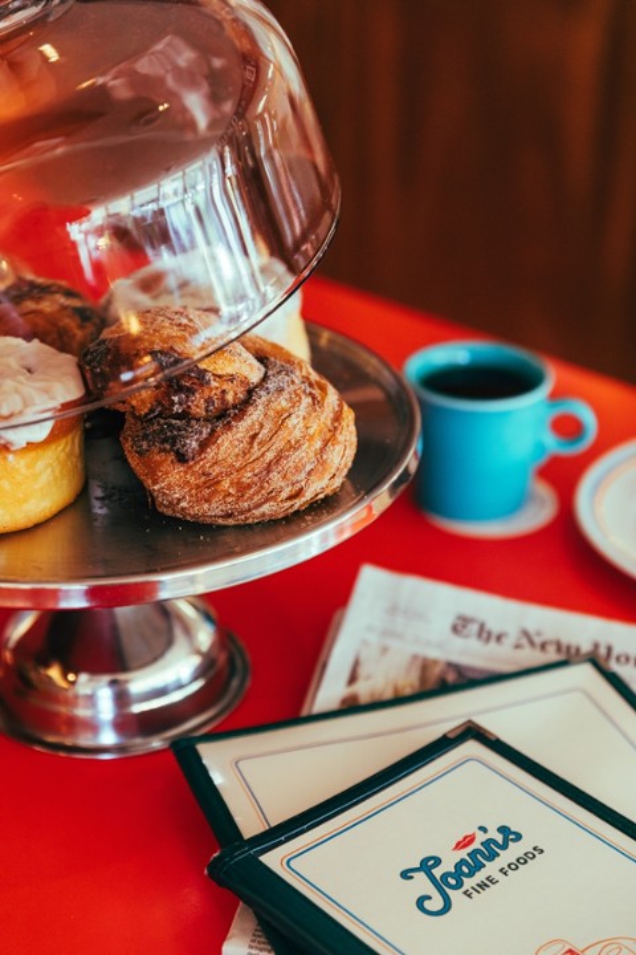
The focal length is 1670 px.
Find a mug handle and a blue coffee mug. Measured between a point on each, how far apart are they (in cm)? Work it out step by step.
Mug handle: pixel (571, 413), depth ≈ 97.1 cm
Blue coffee mug: pixel (486, 427), depth ≈ 93.5 cm
Difference across the image ≈ 5.4 cm
Depth difference = 97.1 - 93.5 = 3.6 cm
Straight-line distance = √(difference across the image² + depth difference²) = √(5.4² + 3.6²) = 6.5 cm
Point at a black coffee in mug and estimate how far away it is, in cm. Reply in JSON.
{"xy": [478, 382], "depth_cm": 98.6}
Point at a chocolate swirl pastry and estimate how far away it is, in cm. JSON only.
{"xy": [237, 434], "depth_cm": 75.4}
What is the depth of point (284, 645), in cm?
87.2
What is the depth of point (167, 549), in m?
0.744
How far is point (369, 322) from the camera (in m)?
1.165
